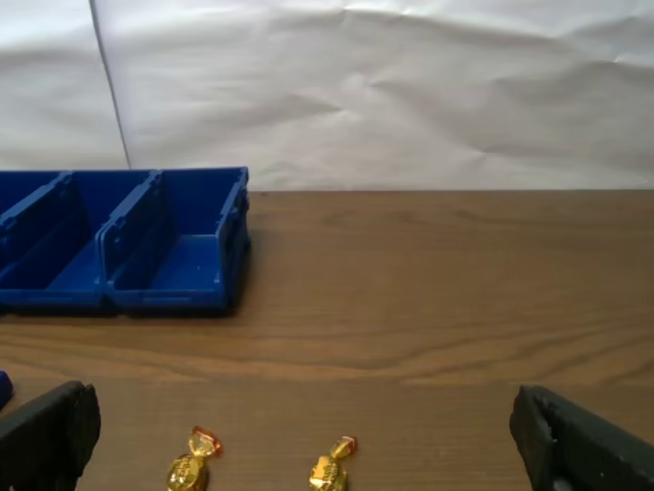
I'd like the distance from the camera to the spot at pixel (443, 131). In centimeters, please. 56.8
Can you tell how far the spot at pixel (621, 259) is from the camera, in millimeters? 460
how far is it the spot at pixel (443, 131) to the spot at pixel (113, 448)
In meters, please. 0.489
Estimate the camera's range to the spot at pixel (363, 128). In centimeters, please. 56.7
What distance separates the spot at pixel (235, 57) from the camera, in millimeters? 526
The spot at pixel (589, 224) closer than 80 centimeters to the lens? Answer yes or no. yes
